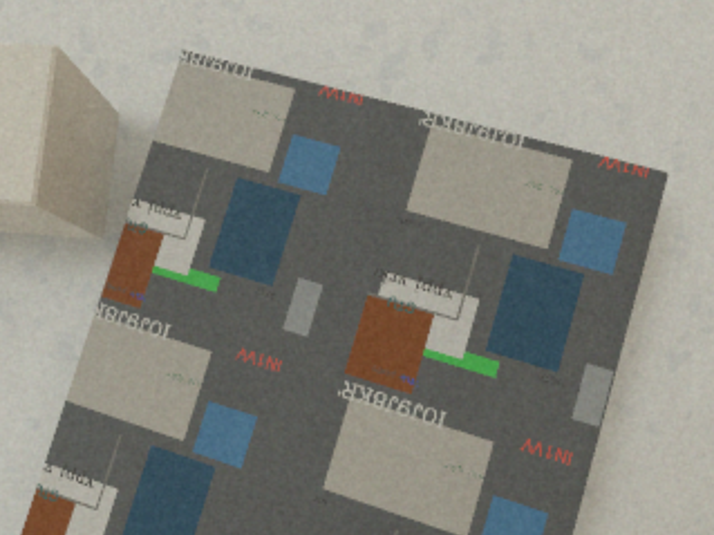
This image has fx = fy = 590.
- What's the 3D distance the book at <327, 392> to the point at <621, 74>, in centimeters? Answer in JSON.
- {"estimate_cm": 12.9}
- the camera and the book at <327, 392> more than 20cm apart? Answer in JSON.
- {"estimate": false}
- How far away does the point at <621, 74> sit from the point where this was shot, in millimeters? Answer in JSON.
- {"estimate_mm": 190}
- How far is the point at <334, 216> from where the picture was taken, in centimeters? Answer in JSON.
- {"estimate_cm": 16.1}
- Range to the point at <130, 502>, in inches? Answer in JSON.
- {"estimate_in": 5.8}
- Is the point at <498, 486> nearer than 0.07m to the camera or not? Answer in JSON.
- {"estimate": false}
